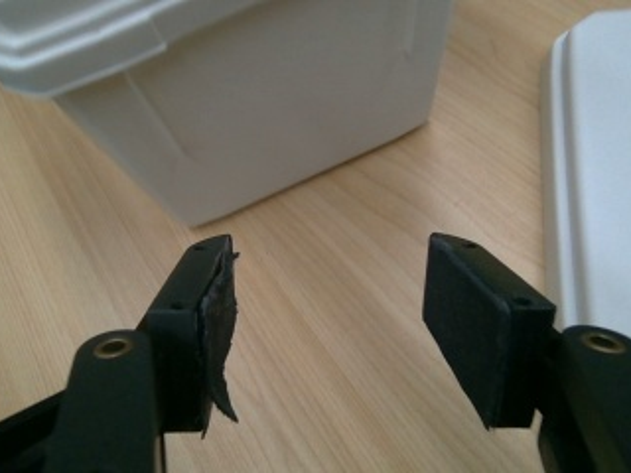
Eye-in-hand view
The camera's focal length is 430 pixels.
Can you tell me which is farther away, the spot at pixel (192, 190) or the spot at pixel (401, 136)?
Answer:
The spot at pixel (401, 136) is further.
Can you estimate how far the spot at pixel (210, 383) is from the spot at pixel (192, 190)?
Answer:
About 0.143 m.
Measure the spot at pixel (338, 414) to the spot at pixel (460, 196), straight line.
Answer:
approx 0.123 m
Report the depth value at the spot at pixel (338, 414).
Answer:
Maybe 0.185 m.
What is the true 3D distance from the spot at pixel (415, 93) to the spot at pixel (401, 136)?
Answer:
My estimate is 0.034 m.
